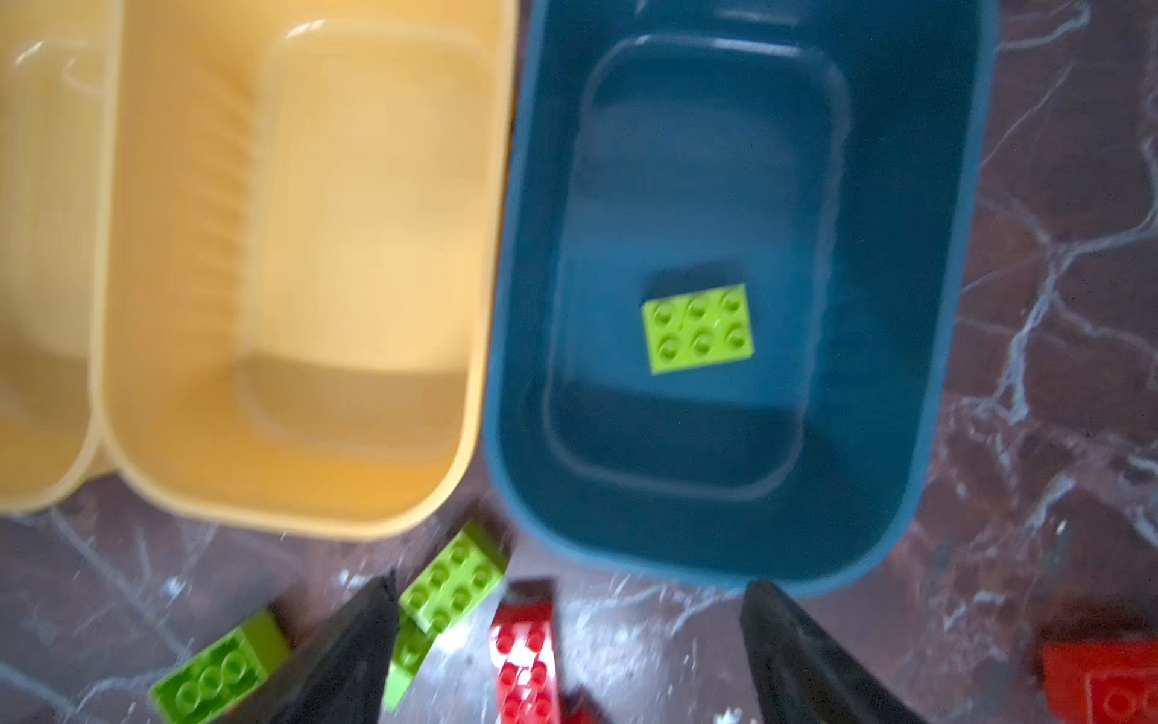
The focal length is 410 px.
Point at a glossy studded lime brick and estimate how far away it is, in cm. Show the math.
Position in the image: (697, 327)
Edge pixels: (646, 338), (750, 320)
Apparent size = sqrt((750 - 646)^2 + (338 - 320)^2) = 106 px
Real size ≈ 4.9 cm
Distance = focal length * real size / apparent size = 410 * 4.9 / 106 = 19.0 cm
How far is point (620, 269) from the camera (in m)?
0.21
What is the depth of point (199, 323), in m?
0.20
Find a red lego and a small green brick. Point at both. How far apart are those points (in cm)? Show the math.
Red lego: pixel (520, 635), depth ≈ 21.3 cm
Small green brick: pixel (456, 581), depth ≈ 21.3 cm
Gap across the image ≈ 4.2 cm
Depth gap = 21.3 - 21.3 = 0.0 cm
Total distance = sqrt(gap across the image^2 + depth gap^2) = sqrt(4.2^2 + 0.0^2) = 4.2 cm
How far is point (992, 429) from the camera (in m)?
0.21
